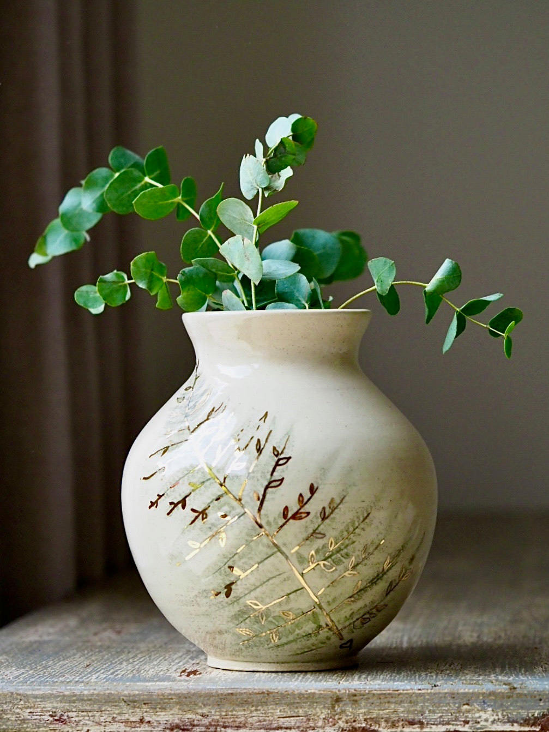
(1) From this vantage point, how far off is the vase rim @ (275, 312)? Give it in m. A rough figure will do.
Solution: 0.88
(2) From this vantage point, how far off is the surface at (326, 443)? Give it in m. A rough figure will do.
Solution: 0.86
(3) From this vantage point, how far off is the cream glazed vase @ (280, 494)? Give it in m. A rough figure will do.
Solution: 0.85
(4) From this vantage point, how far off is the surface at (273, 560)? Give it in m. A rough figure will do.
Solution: 0.85
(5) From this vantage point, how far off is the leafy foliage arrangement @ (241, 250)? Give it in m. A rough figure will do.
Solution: 0.89
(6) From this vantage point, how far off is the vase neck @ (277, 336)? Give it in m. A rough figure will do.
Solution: 0.89
